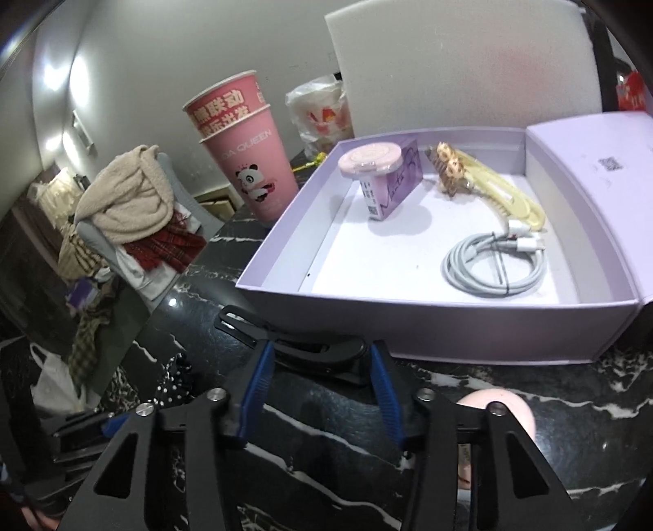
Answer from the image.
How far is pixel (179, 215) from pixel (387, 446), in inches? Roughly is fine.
Roughly 35 in
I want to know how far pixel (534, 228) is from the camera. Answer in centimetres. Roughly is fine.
Roughly 14 cm
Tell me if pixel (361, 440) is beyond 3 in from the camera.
Yes
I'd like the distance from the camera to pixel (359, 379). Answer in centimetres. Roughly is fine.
Roughly 13 cm
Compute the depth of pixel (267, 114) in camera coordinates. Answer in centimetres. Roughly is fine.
Roughly 21 cm
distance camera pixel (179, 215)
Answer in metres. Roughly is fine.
Roughly 0.76 m
